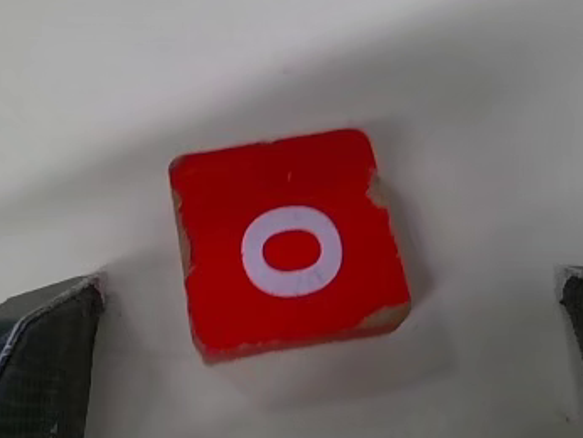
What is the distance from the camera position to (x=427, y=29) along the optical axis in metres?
0.129

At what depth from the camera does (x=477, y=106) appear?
0.121 metres

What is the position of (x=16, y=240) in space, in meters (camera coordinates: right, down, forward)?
(-0.045, 0.003, 0.108)

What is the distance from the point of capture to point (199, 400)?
0.099 m

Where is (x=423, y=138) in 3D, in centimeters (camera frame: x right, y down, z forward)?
(2.3, -1.4, 11.8)

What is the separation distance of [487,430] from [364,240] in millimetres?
34

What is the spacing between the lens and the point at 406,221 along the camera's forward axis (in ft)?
0.364

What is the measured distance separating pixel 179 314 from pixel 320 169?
32mm

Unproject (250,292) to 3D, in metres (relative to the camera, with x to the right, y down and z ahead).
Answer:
(-0.006, 0.010, 0.093)

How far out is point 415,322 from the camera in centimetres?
10.4

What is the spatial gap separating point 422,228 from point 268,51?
0.145 ft

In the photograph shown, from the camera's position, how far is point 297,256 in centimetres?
9.5

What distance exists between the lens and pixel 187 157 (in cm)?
10.1

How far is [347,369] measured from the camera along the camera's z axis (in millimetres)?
101

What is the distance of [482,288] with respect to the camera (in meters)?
0.107

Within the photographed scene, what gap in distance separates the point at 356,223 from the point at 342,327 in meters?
0.016

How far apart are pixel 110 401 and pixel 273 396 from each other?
0.025m

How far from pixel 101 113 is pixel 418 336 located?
67mm
